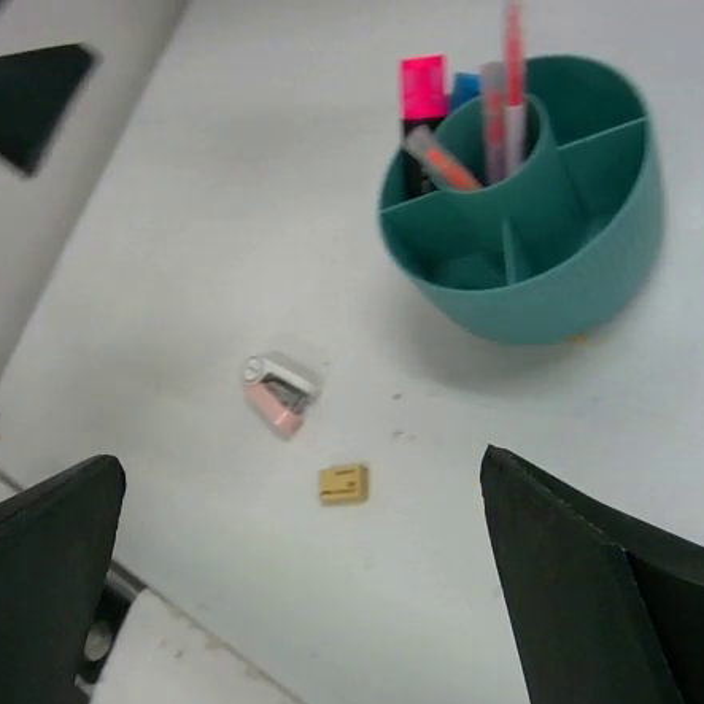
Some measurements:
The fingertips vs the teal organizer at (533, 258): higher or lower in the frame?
Lower
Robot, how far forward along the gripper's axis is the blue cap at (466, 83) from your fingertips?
About 27 centimeters
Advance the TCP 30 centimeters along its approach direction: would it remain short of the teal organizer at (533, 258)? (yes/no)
No
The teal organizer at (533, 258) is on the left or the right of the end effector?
Right
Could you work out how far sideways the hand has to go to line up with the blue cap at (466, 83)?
Right: 9 centimeters
